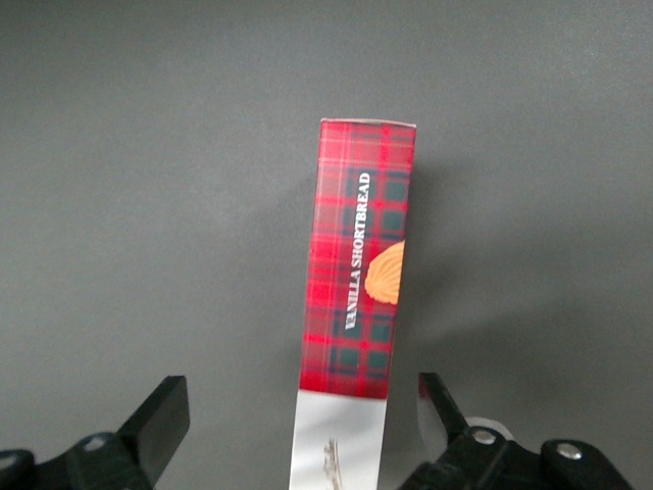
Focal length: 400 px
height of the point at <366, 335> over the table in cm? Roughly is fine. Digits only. 11
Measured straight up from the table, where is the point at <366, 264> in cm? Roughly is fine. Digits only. 11
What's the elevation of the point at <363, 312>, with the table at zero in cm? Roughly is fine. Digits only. 11
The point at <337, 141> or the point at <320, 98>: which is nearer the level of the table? point at <320, 98>
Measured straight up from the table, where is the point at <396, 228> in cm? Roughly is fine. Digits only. 11
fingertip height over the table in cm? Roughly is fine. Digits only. 11
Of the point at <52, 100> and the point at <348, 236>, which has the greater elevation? point at <348, 236>
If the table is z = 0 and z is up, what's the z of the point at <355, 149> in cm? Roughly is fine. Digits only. 11
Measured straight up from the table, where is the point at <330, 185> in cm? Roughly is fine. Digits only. 11
